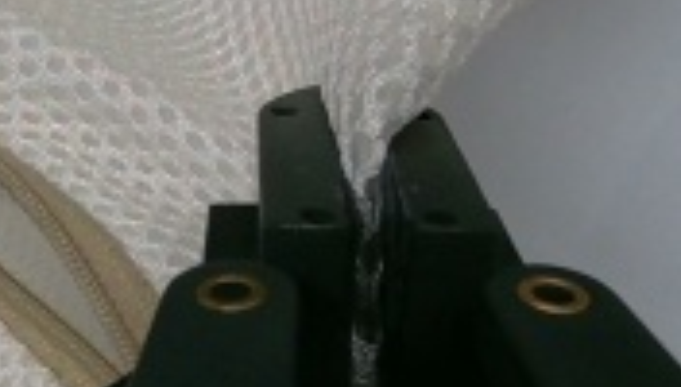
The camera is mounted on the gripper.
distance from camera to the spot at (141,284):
10.1 cm.
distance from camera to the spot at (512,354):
6.6 cm.
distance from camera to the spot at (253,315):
6.8 cm.
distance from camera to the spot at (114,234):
10.5 cm.
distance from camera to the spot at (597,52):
18.8 cm.
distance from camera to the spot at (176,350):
6.4 cm.
